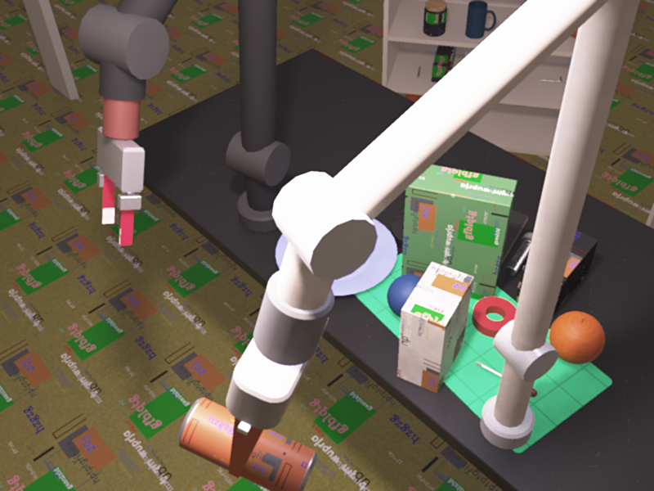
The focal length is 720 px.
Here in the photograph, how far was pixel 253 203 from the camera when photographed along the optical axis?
4.317 feet

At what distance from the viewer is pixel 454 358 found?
1106mm

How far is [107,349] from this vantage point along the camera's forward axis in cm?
219.7

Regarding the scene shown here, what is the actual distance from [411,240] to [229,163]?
352 mm

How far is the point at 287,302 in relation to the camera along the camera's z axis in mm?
551

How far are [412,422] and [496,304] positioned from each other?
0.907 metres

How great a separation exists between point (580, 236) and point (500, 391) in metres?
0.365

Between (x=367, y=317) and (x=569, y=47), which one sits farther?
(x=569, y=47)

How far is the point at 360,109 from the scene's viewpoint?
1615 millimetres

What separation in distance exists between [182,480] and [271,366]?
142.7 centimetres

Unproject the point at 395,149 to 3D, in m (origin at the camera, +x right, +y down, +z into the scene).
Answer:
(0.048, -0.067, 0.508)

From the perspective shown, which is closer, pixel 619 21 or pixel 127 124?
pixel 619 21

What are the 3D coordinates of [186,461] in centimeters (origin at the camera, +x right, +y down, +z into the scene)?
(-37.1, 57.2, 191.8)

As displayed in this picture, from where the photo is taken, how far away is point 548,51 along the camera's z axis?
531 mm

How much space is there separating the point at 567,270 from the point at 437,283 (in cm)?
25.0

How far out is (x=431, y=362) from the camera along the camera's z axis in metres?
1.027

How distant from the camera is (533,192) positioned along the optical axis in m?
1.391

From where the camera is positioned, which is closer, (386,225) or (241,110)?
(241,110)

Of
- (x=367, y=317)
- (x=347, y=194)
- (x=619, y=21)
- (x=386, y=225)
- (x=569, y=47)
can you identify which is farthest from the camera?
(x=569, y=47)

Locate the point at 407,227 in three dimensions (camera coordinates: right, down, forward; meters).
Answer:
(0.127, -0.029, 1.140)

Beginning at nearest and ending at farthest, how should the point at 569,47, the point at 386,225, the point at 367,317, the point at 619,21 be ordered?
the point at 619,21 < the point at 367,317 < the point at 386,225 < the point at 569,47

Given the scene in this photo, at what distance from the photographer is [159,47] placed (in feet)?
3.081

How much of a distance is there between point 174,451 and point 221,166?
2.852ft
